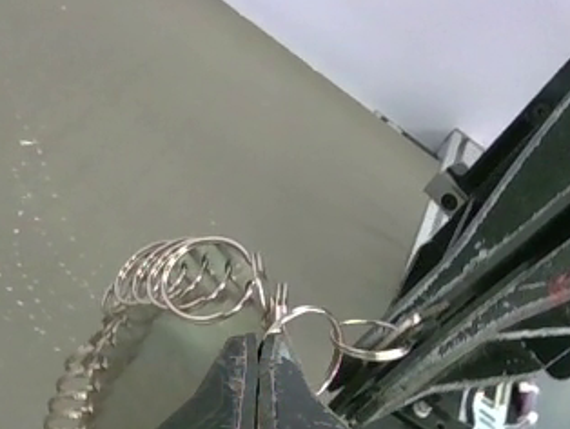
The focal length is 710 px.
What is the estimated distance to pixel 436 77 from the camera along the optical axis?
2.667 ft

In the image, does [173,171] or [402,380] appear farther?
[173,171]

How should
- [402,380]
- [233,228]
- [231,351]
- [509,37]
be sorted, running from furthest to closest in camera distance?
[509,37]
[233,228]
[402,380]
[231,351]

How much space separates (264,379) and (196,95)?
0.56 metres

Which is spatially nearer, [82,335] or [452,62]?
[82,335]

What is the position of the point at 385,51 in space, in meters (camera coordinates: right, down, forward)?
(0.111, -0.180, 0.809)

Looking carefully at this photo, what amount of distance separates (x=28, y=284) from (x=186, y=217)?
145 millimetres

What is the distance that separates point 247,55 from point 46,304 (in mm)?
377

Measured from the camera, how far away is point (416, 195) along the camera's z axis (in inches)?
28.91

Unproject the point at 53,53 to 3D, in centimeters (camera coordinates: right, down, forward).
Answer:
(-19.4, -13.4, 59.5)

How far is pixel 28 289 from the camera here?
0.45m

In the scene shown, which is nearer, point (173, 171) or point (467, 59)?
point (173, 171)

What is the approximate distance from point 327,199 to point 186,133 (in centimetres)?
14.3

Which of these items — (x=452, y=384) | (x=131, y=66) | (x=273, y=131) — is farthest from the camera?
(x=273, y=131)

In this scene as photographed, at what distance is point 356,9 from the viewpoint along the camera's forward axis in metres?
0.79

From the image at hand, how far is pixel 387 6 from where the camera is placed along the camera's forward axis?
2.546 feet

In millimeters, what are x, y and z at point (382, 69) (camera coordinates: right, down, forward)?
(109, -163, 825)

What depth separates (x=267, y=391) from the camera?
109 millimetres

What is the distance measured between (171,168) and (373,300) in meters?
0.20

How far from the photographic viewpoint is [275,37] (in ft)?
2.62

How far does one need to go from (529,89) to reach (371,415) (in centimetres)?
69.4

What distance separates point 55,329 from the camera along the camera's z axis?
443 millimetres

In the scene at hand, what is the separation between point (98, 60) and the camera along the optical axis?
0.62 m
